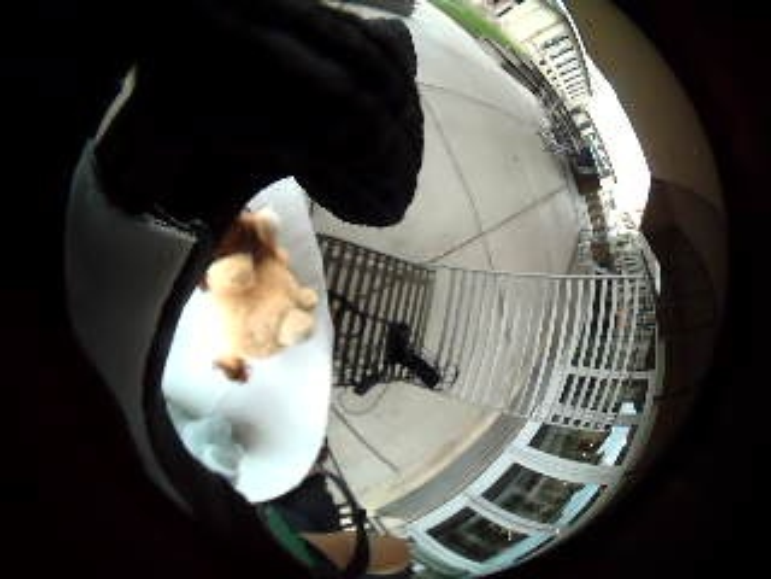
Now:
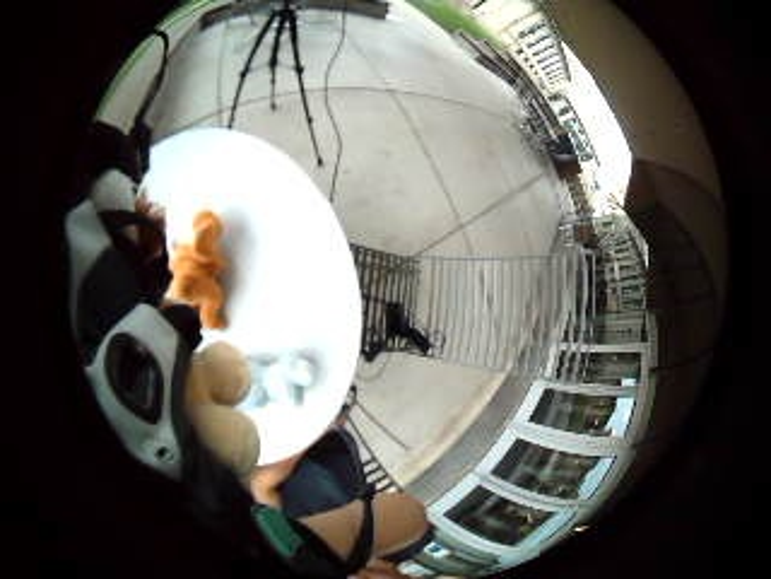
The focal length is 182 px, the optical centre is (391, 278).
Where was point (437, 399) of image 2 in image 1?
[436, 423]
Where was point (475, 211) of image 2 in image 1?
[497, 218]
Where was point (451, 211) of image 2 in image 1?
[472, 215]
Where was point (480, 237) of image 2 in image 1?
[500, 247]
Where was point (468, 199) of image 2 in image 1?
[489, 204]
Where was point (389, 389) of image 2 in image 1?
[383, 411]
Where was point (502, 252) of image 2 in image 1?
[520, 265]
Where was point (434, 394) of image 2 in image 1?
[434, 418]
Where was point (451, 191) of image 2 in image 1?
[473, 194]
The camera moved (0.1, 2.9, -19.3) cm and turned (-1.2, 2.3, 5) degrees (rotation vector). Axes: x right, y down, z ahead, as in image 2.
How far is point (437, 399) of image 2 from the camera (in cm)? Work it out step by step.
Match in image 1: (436, 423)
Lens distortion: too large to triangulate
Estimated depth ≈ 151.4 cm
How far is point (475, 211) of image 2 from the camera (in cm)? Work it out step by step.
Match in image 1: (497, 218)
Lens distortion: too large to triangulate
Estimated depth ≈ 177.1 cm
